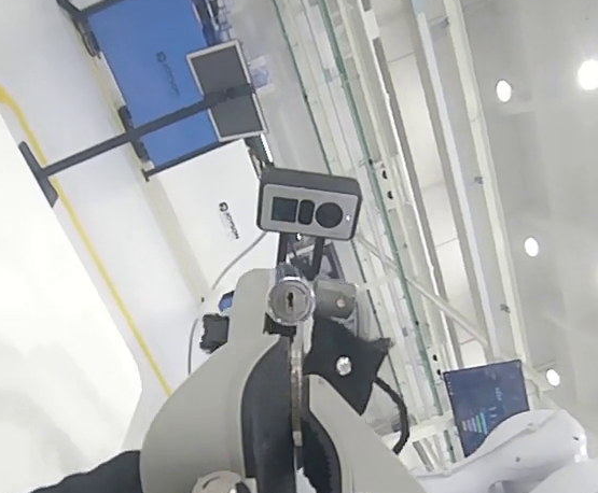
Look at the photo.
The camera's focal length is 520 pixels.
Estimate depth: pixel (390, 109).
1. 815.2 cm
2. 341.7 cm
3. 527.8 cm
3.
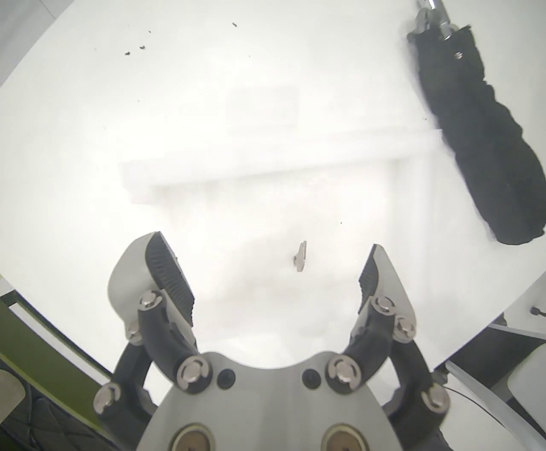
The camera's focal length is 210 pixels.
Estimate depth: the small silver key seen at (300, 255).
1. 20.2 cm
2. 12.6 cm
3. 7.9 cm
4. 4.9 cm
1.
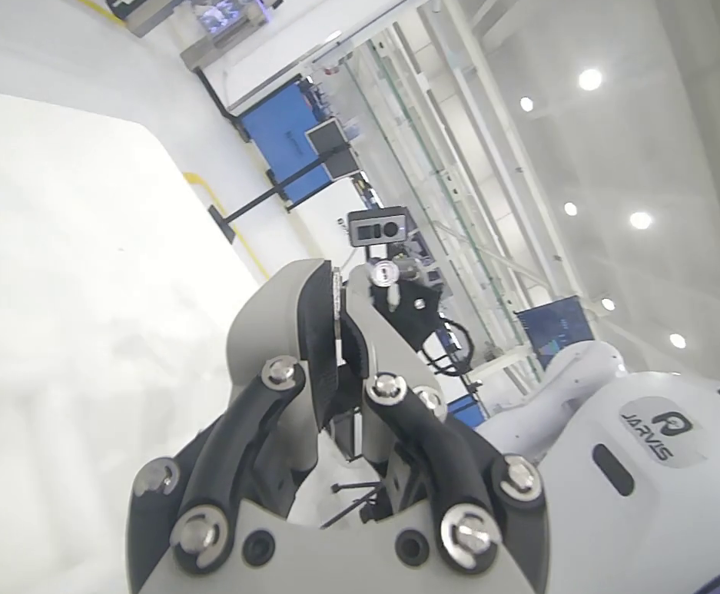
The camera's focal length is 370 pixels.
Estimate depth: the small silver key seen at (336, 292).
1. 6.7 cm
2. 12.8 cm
2.
